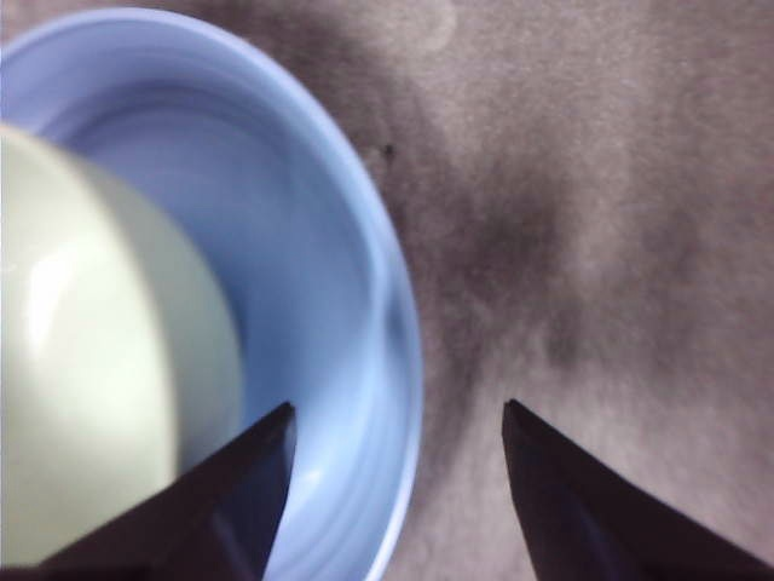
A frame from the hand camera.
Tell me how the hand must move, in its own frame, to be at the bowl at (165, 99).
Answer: left: 7.6 cm / up: 6.5 cm / forward: 8.4 cm
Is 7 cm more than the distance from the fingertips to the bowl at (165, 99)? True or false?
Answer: false
